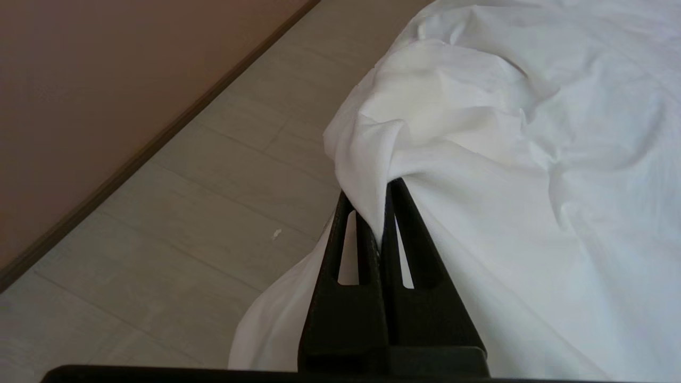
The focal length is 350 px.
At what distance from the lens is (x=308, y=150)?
1135 millimetres

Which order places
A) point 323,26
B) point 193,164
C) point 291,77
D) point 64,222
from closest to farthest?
point 64,222 → point 193,164 → point 291,77 → point 323,26

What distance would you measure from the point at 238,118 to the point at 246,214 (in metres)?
0.37

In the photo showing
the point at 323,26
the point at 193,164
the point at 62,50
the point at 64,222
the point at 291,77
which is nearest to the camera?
the point at 62,50

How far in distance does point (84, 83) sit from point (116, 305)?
499 millimetres

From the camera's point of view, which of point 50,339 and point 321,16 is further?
point 321,16

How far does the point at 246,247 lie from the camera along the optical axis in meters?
0.92

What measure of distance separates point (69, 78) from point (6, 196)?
0.26 meters

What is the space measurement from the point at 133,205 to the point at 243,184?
29.5cm

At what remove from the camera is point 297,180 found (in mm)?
1063

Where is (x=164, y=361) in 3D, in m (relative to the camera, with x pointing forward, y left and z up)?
(0.755, 0.393, -0.367)

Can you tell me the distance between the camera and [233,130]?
112.8 cm

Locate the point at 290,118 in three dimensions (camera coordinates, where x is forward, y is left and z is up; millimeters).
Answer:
(1202, 179, 265)

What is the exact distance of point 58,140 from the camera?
72.7cm

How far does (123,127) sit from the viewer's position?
2.889 feet

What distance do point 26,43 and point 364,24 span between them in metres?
1.33

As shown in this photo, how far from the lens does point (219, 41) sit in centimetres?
109.7

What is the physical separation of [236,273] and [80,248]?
389mm

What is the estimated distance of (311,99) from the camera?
1.27 metres

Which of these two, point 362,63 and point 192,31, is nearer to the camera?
point 192,31

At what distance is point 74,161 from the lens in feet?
2.58

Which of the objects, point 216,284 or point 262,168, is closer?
point 216,284

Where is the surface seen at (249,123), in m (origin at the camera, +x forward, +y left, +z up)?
(1.156, 0.311, 0.240)
